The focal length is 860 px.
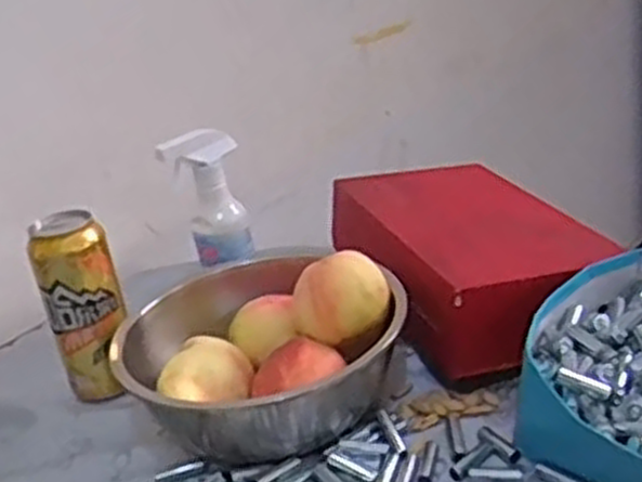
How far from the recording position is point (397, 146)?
1.38 meters

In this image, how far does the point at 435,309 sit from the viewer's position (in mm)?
703

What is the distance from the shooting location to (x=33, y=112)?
3.213 ft

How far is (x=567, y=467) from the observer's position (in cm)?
59.8

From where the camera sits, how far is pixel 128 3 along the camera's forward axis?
1.06 meters

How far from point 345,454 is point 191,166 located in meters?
0.36

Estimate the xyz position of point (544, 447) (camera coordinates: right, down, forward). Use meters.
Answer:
(0.161, 0.149, 0.609)

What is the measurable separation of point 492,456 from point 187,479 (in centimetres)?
23.2

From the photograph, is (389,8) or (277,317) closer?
(277,317)

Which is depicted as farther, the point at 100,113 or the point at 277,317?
the point at 100,113

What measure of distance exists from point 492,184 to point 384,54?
0.50 meters

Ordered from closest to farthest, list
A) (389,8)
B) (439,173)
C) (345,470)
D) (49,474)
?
(345,470) < (49,474) < (439,173) < (389,8)

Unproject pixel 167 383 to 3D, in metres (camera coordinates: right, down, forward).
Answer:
(-0.119, 0.112, 0.691)

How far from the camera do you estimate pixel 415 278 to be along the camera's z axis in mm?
723

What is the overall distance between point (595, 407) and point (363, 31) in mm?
882

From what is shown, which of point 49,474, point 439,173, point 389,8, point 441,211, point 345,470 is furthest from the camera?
point 389,8

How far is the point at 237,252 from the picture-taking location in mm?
913

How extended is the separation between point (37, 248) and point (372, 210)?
0.31 meters

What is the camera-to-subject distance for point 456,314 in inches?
26.82

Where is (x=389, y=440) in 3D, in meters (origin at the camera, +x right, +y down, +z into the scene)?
(0.054, 0.153, 0.664)

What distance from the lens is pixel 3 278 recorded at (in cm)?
94.0

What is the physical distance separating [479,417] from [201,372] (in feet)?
0.74

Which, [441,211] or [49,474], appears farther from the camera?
[441,211]
